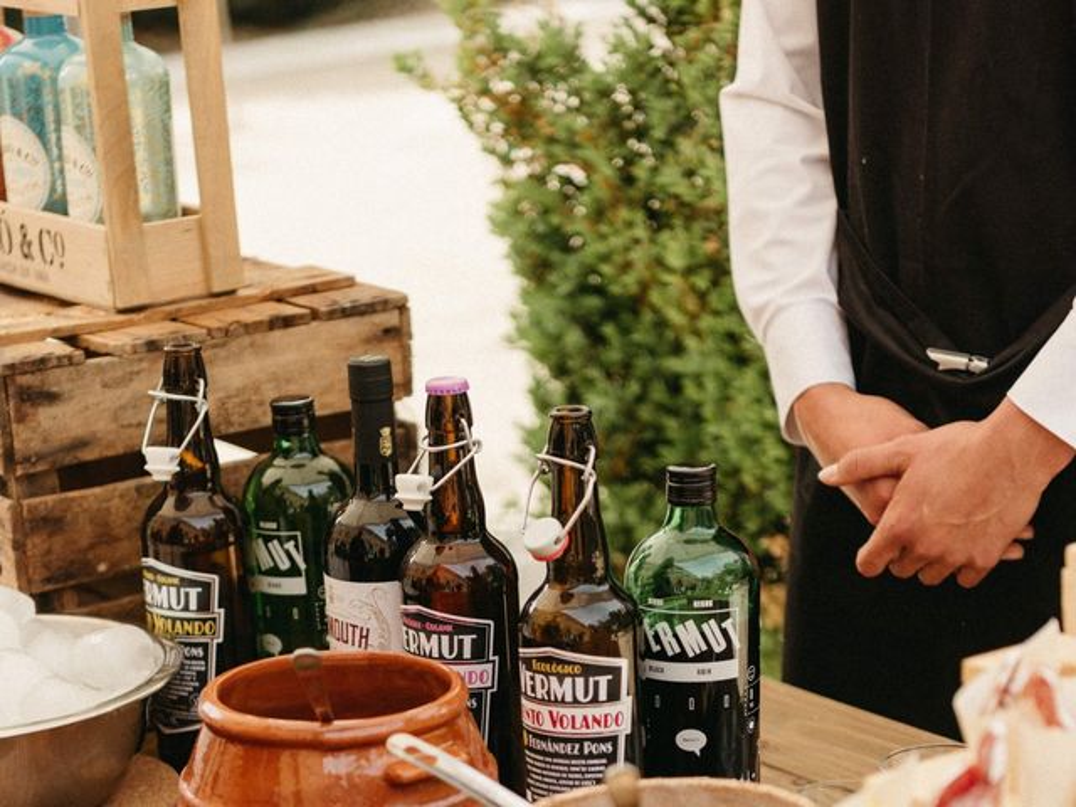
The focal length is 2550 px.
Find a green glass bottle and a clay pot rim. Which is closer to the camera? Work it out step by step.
Green glass bottle: pixel (696, 638), depth ≈ 181.3 cm
Clay pot rim: pixel (337, 728), depth ≈ 163.9 cm
Comparison: 163.9 < 181.3
Closer to the camera: clay pot rim
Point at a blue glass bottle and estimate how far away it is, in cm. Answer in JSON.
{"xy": [142, 133], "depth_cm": 234.7}
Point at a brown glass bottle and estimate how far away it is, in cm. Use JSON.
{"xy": [192, 564], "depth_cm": 202.6}
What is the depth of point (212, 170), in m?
2.38
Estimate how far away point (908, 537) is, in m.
2.15
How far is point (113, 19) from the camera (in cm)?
226.2
